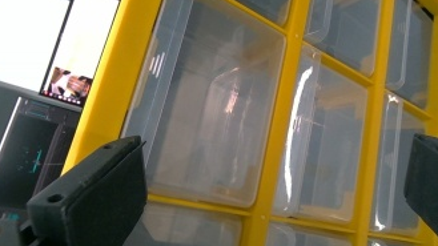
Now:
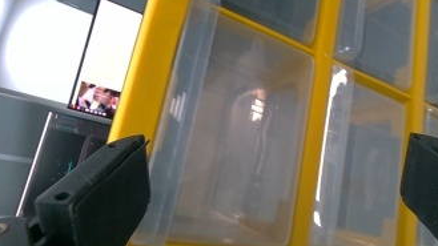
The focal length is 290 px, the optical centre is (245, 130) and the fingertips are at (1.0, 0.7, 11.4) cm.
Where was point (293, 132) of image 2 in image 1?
[263, 105]
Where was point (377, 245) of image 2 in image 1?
[336, 214]
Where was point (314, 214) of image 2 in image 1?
[280, 181]
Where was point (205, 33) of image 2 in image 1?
[184, 5]
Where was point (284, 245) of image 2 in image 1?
[249, 203]
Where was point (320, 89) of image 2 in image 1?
[289, 68]
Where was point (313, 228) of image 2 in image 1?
[278, 192]
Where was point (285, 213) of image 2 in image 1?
[253, 177]
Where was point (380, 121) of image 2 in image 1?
[345, 105]
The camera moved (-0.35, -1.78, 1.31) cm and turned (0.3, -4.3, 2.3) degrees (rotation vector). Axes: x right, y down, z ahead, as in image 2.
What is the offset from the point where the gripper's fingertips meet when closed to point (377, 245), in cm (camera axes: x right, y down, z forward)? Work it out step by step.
Match in image 1: (336, 214)
Lens distortion: small
Without the rotation = (336, 214) rotated by (-0.3, 4.3, -2.3) degrees = (364, 214)
Shift in y = 214 - 245 = -31 px
Pixels from centre = 214 - 130 = 84 px
Depth = (focal length × move down - pixels from centre × move ahead) / shift = (290 × (-1.78) - 84 × 1.31) / (-31) = (-516.2 - 110.04) / (-31) = -626.24 / (-31) = 20.2 cm
Right of the camera = (x - centre x) × depth / focal length = (377 - 245) × 20.2 / 290 = 9.2 cm
Down from the camera = (y - centre y) × depth / focal length = (245 - 130) × 20.2 / 290 = 8.0 cm
From the fingertips = (right, down, depth) - fingertips = (9.2, 8.0, 20.2) - (1.0, 0.7, 11.4) = (8.2, 7.3, 8.8) cm
Would closing now pinch that exact spot? no
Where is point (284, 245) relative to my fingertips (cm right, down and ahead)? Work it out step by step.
Match in image 1: (249, 203)
Lens distortion: small
Without the rotation = (249, 203) rotated by (-0.3, 4.3, -2.3) degrees = (274, 204)
Shift in y = 204 - 245 = -41 px
Pixels from centre = 204 - 130 = 74 px
Depth = (focal length × move down - pixels from centre × move ahead) / shift = (290 × (-1.78) - 74 × 1.31) / (-41) = (-516.2 - 96.94) / (-41) = -613.14 / (-41) = 15.0 cm
Right of the camera = (x - centre x) × depth / focal length = (284 - 245) × 15.0 / 290 = 2.0 cm
Down from the camera = (y - centre y) × depth / focal length = (245 - 130) × 15.0 / 290 = 5.9 cm
From the fingertips = (right, down, depth) - fingertips = (2.0, 5.9, 15.0) - (1.0, 0.7, 11.4) = (1.0, 5.2, 3.6) cm
Would closing now pinch that exact spot? no
